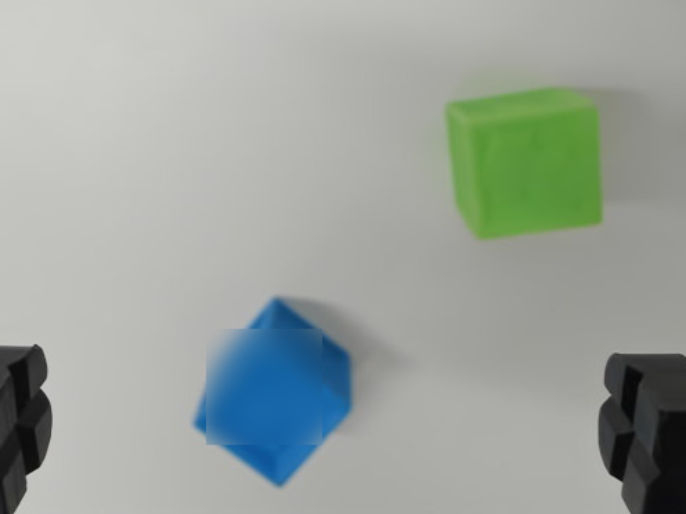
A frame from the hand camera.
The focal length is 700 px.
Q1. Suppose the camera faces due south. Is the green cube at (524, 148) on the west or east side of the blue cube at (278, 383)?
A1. west

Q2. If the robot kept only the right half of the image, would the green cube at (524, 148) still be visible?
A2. yes

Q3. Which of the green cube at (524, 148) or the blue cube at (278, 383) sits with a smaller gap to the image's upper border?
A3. the green cube

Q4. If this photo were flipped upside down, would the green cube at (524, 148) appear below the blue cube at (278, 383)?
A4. yes

